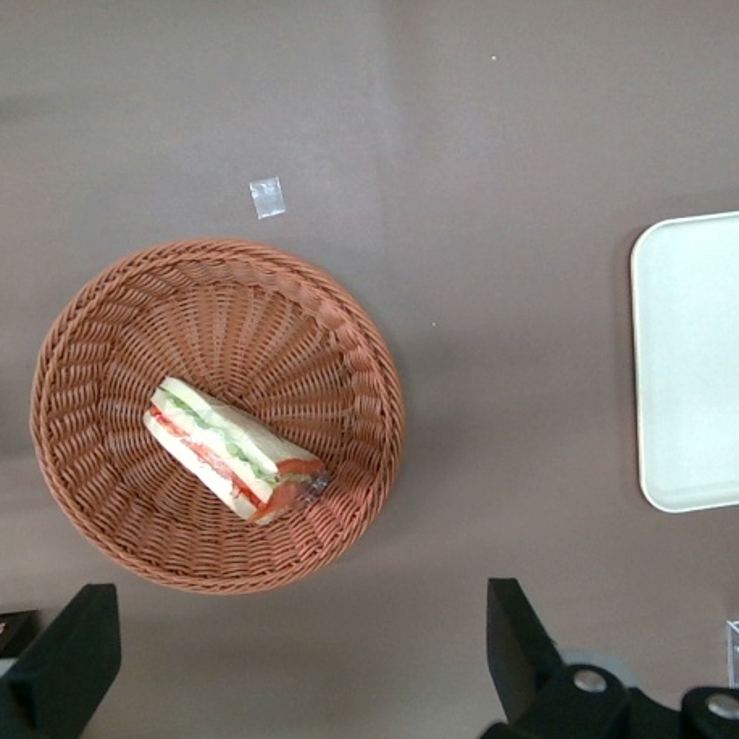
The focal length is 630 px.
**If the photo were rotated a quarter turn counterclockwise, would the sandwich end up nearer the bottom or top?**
Bottom

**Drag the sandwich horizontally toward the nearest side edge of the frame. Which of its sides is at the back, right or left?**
Right

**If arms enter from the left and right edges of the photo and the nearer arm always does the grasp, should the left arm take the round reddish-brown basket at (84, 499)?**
Yes

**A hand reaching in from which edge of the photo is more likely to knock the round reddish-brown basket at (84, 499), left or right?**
Left

